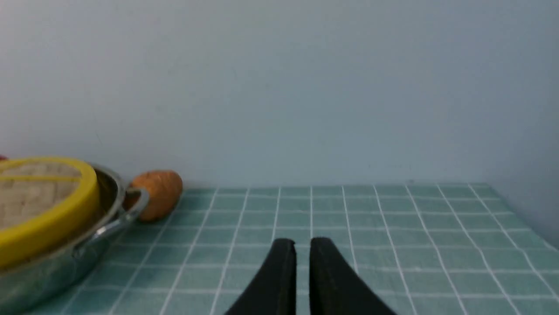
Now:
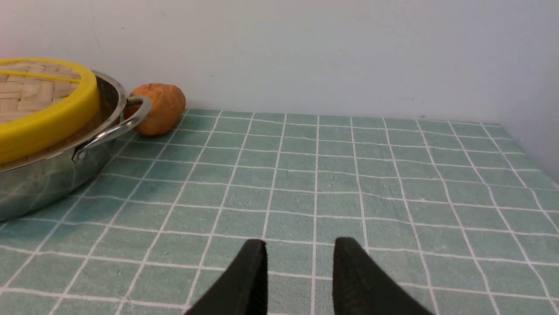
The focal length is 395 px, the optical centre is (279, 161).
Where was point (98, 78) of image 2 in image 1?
[98, 173]
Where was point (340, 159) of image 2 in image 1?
[334, 231]
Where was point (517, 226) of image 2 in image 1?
[511, 289]
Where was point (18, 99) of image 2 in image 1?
[22, 202]
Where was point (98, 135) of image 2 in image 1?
[98, 231]
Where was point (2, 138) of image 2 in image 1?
[6, 241]
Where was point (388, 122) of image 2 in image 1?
[378, 189]
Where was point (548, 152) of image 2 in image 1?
[539, 206]
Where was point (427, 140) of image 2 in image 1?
[418, 205]
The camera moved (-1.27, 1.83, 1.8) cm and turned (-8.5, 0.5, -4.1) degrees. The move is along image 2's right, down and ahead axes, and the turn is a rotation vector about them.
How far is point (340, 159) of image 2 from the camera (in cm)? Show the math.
Same point in image 1: (334, 231)
Lens distortion: small
Corrected for the turn = (334, 231) rotated by (8.5, -0.5, 4.1) degrees = (327, 175)
Shift in y = 175 - 159 = 16 px
Pixels from centre = 175 - 161 = 14 px
Depth = (focal length · move down - pixels from centre · move ahead) / shift = (395 · 1.83 - 14 · 1.8) / 16 = (722.85 - 25.2) / 16 = 697.65 / 16 = 43.6 cm
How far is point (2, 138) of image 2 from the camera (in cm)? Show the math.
Same point in image 1: (6, 241)
Lens distortion: small
Corrected for the turn = (6, 241) rotated by (8.5, -0.5, 4.1) degrees = (2, 162)
Shift in y = 162 - 138 = 24 px
Pixels from centre = 162 - 161 = 1 px
Depth = (focal length · move down - pixels from centre · move ahead) / shift = (395 · 1.83 - 1 · 1.8) / 24 = (722.85 - 1.8) / 24 = 721.05 / 24 = 30.0 cm
